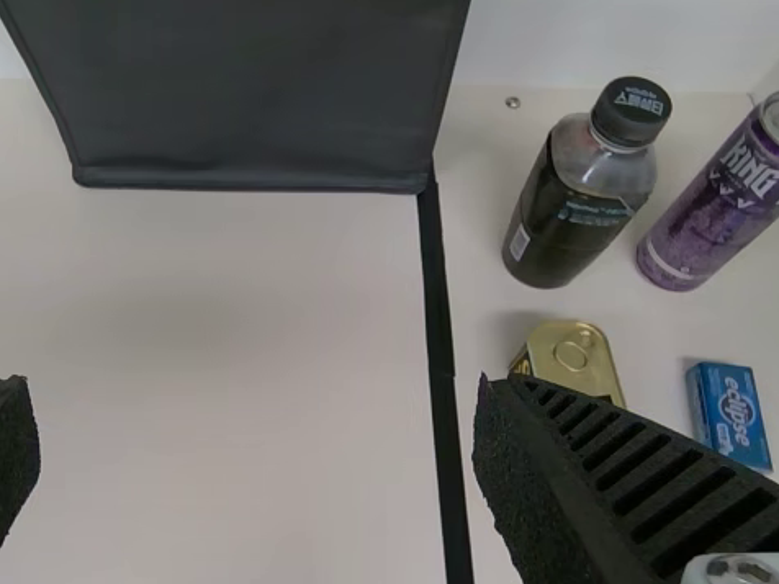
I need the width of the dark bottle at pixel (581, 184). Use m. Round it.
I'd estimate 0.07 metres.
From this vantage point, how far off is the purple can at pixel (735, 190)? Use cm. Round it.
Its depth is about 40 centimetres.
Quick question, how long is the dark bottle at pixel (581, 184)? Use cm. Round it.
Maybe 16 centimetres.
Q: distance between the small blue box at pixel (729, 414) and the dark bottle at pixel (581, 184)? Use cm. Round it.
My estimate is 20 centimetres.
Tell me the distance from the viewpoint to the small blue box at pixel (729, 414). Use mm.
442 millimetres.
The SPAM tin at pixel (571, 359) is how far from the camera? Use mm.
Its depth is about 430 millimetres.
